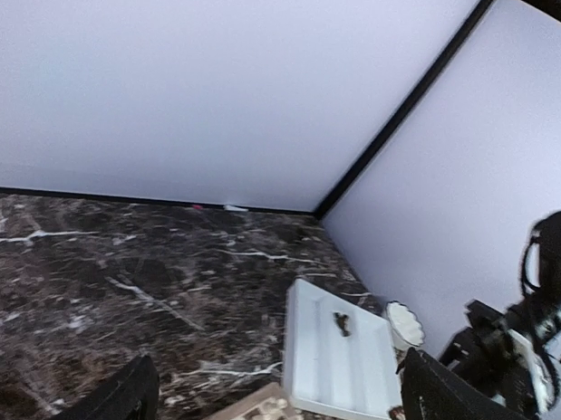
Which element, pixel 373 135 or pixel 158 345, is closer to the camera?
pixel 158 345

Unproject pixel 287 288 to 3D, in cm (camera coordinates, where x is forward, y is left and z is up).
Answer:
(63.9, -1.6, -16.4)

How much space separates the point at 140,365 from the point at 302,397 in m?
0.407

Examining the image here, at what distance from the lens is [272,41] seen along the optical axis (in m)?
0.501

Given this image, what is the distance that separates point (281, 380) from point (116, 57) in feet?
1.852

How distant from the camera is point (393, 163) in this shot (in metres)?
0.875

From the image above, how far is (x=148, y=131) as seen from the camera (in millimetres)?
506

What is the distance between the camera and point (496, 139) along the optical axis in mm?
663

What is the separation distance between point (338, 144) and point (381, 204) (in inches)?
8.90

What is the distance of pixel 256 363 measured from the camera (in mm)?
456

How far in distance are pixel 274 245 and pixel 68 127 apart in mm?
506

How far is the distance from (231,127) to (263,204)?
293 mm

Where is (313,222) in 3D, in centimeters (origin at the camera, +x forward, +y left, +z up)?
(93.5, -9.8, -3.7)

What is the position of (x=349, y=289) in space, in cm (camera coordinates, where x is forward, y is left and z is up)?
(76.9, -17.7, -20.3)

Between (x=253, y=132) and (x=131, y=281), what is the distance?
38.5cm

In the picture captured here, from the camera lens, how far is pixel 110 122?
17.72 inches

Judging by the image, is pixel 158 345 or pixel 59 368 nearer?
pixel 59 368

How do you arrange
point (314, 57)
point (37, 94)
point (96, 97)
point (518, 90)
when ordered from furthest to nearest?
1. point (518, 90)
2. point (314, 57)
3. point (96, 97)
4. point (37, 94)

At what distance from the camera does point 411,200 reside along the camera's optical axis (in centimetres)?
83.0

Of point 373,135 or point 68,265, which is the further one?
point 373,135

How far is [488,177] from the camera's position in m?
0.679

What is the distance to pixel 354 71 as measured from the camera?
65.4cm

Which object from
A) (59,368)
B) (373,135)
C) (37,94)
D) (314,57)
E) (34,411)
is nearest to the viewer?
(34,411)
